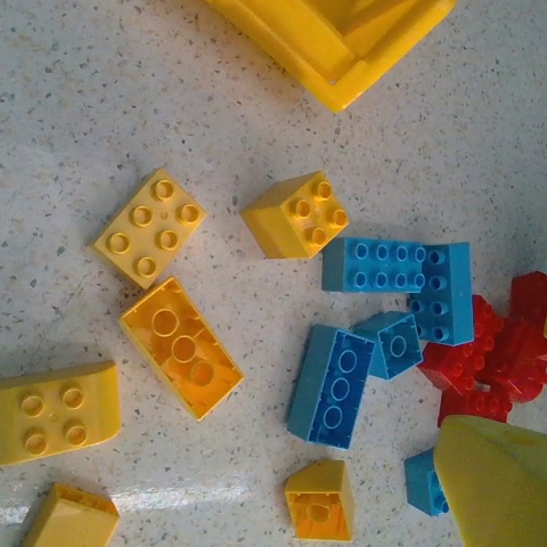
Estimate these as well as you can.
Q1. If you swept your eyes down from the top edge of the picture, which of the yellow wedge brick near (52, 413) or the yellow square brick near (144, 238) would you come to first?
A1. The yellow square brick

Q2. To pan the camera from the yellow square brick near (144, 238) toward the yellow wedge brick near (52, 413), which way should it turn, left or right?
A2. Left

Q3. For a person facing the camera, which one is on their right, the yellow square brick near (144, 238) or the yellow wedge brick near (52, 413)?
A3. The yellow wedge brick

